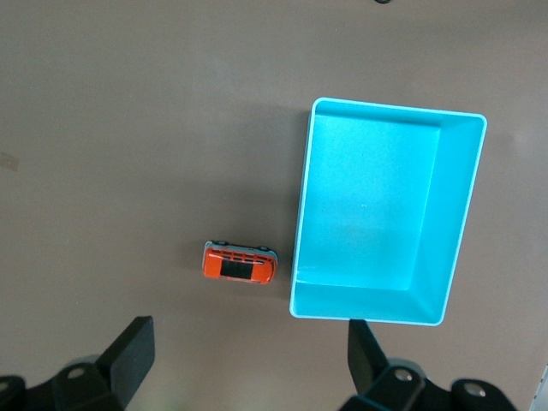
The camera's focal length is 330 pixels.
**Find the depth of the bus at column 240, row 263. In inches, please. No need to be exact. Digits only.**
21

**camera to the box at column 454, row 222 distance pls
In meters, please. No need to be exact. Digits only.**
0.49

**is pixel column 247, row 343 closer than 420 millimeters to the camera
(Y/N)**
N

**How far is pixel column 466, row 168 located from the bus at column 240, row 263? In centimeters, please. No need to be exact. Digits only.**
36

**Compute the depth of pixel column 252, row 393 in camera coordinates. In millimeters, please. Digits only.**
641

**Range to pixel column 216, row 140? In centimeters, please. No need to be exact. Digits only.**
54

